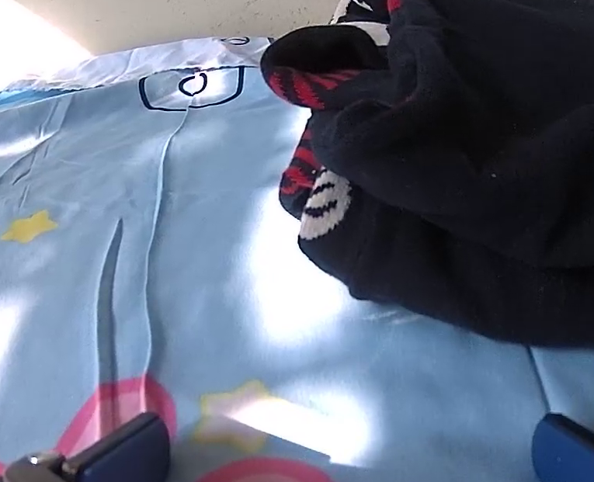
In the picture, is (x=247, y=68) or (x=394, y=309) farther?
(x=247, y=68)

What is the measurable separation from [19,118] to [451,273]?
0.315 metres

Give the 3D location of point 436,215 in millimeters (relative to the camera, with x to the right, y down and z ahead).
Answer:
(38, -7, 155)

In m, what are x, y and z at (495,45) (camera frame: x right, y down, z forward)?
(0.065, -0.067, 0.179)

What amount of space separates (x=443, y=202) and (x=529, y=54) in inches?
2.73

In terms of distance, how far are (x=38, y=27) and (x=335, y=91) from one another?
1.346 ft

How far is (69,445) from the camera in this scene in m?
0.147

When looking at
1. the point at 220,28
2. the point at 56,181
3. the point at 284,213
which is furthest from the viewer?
the point at 220,28

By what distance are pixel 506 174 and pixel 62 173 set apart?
0.235 m

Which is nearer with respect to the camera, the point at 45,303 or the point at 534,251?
the point at 534,251

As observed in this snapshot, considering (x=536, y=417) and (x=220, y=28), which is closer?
(x=536, y=417)

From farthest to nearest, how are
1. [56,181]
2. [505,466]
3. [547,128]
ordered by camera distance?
1. [56,181]
2. [547,128]
3. [505,466]

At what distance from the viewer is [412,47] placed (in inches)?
6.70

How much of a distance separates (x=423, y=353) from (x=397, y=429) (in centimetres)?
2.9

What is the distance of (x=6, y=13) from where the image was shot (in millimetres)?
460

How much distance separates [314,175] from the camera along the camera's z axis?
0.190m

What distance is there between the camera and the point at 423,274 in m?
0.163

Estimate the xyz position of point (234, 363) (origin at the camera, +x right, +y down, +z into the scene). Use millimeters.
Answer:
(-19, 36, 171)

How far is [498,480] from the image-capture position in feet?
0.420

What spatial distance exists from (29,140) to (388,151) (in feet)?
0.904

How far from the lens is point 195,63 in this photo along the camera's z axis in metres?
0.412

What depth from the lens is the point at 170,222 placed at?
0.241 meters

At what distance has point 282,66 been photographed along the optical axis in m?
0.193
